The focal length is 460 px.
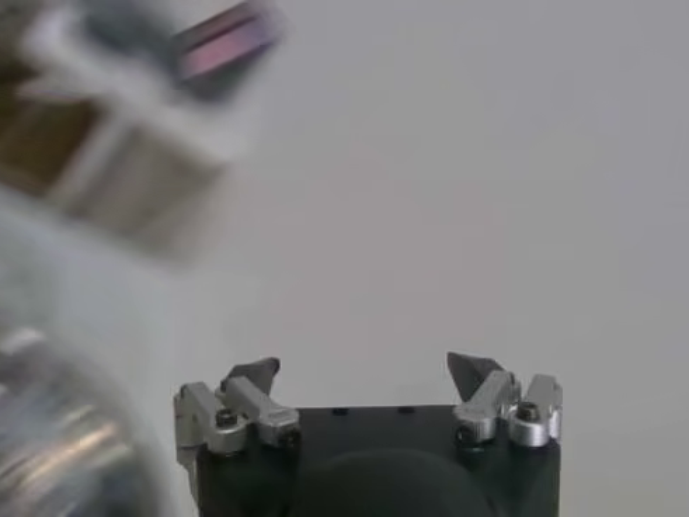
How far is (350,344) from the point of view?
362 millimetres

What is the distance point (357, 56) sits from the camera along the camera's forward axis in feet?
1.37

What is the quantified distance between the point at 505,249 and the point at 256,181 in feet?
0.70

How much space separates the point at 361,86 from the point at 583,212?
0.698 ft

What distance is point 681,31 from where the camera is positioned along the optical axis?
0.35 m

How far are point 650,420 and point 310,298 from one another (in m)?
0.25

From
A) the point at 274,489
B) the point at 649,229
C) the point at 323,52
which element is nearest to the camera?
the point at 274,489

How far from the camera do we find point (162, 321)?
1.193ft

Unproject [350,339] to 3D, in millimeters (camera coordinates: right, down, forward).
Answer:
(5, 63, 363)

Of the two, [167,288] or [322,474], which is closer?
[322,474]

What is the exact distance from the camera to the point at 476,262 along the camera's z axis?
1.187 ft

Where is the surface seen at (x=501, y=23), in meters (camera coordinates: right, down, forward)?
(0.139, -0.207, 0.406)

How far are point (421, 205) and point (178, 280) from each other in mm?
206

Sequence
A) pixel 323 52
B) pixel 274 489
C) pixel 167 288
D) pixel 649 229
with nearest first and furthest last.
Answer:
pixel 274 489, pixel 649 229, pixel 167 288, pixel 323 52

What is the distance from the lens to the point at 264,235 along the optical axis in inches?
15.40

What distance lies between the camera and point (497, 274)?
0.35 meters

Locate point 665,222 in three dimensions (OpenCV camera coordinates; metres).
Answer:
(0.226, -0.025, 0.318)

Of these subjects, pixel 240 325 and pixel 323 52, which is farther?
pixel 323 52

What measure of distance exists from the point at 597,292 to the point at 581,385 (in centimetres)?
6.5

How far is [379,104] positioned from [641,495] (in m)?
0.34

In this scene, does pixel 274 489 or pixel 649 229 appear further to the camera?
pixel 649 229

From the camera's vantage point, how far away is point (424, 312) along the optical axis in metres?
0.36

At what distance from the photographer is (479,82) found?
39.5 centimetres
